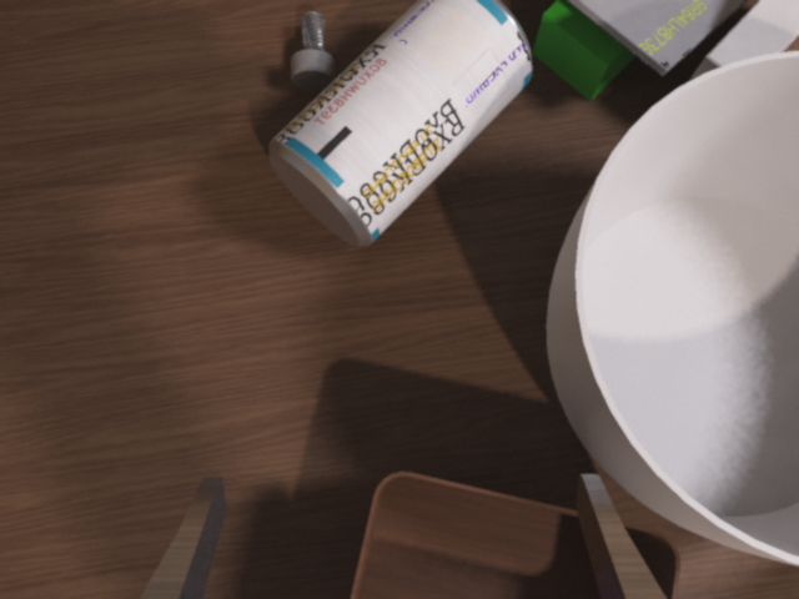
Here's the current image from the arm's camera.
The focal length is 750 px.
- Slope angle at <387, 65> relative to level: 17°
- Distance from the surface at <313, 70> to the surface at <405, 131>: 8.1 centimeters
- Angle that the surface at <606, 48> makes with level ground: 0°
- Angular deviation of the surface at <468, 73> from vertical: 56°
